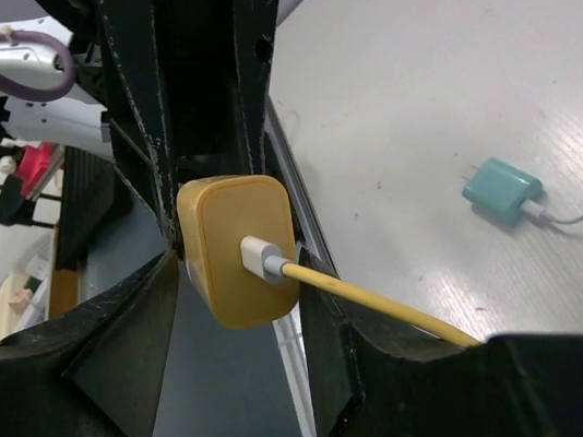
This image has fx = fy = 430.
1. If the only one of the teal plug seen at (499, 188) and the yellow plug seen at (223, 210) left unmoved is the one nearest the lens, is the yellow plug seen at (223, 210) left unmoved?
yes
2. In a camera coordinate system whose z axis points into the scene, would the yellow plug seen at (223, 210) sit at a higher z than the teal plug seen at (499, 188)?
no
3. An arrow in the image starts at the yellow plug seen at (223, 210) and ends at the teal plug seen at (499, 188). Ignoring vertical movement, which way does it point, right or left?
right
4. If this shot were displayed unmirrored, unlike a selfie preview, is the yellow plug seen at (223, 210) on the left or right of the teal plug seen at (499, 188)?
left
